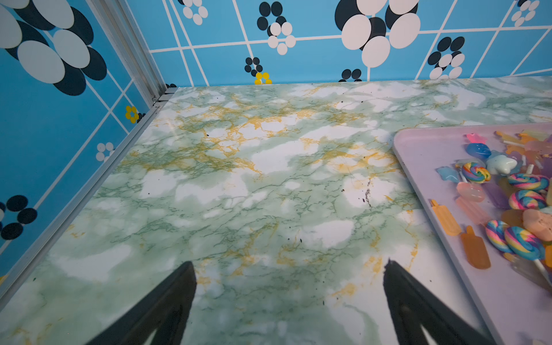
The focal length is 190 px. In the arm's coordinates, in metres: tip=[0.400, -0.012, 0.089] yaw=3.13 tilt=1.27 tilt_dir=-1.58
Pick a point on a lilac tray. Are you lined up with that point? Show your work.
Lilac tray: pixel (512, 302)
Going straight down, the gripper lands at: (288, 310)
Offset right in the image ≈ 0.172 m
Offset up in the image ≈ 0.002 m
Image right, in the arm's axes = (cos(yaw), sin(yaw)) = (cos(3.13), sin(3.13)) = (-1.000, 0.012)
Image up, in the arm's axes = (-sin(yaw), cos(yaw)) = (-0.012, -1.000)
Move = offset right × image right + offset up × image up = 0.172 × (-1.000, 0.012) + 0.002 × (-0.012, -1.000) = (-0.172, 0.000) m
New position = tip + move = (0.400, -0.012) + (-0.172, 0.000) = (0.228, -0.012) m
Length of the move = √((-0.172)² + 0.000²) = 0.172 m
Lined up (within 0.02 m)? 0.172 ≥ 0.02, so no
